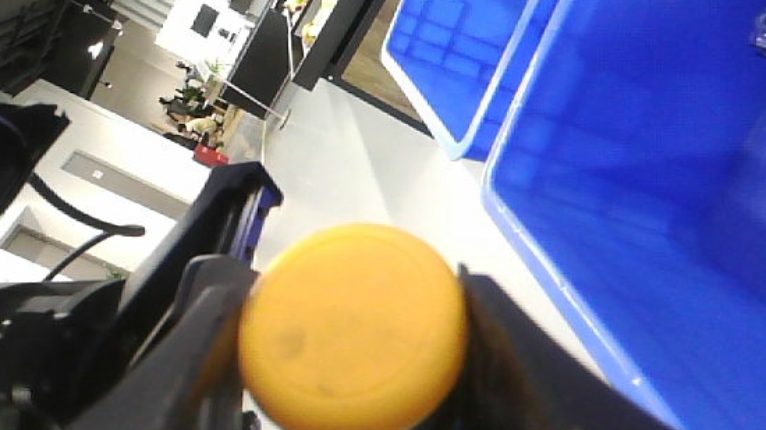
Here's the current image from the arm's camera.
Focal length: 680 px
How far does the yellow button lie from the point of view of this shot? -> 0.097 m.
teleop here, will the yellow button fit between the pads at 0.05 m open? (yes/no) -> Yes.
